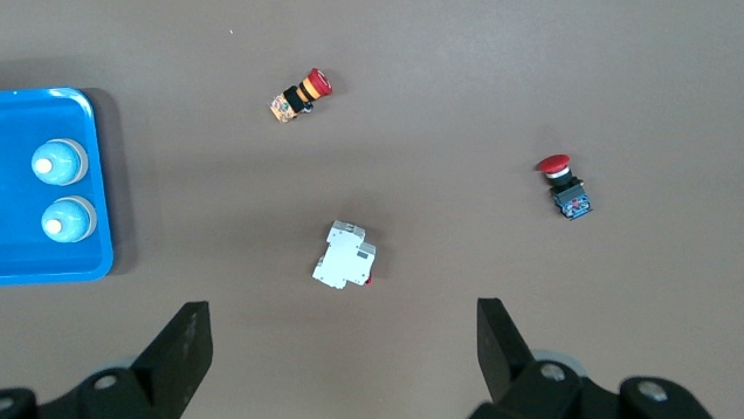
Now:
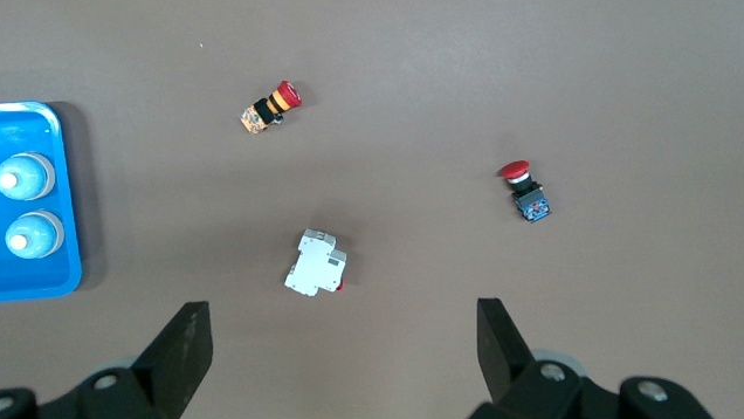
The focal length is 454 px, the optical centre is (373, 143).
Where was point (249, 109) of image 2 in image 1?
[279, 97]
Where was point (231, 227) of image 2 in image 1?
[259, 217]
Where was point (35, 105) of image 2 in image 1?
[69, 92]
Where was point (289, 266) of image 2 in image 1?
[317, 258]
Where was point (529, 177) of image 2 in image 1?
[569, 172]
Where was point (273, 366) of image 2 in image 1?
[299, 358]
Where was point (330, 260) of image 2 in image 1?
[359, 253]
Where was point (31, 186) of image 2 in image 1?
[65, 172]
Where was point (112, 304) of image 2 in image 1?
[143, 290]
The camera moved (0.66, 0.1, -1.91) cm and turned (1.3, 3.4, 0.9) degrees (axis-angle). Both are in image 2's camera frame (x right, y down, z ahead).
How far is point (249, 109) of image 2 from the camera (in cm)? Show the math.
In image 1: (279, 97)
Lens distortion: small
With the camera's turn undone = (279, 97) rotated by (-1.3, -3.4, -0.9) degrees = (250, 109)
Disparity in x = 250 - 249 = 1 px, too small to triangulate
Depth ~ 58.5 cm
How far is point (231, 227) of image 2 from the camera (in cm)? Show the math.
In image 1: (259, 217)
Lens distortion: small
With the camera's turn undone = (259, 217) rotated by (-1.3, -3.4, -0.9) degrees = (231, 231)
Disparity in y = 231 - 227 = 4 px, too small to triangulate
Depth ~ 62.7 cm
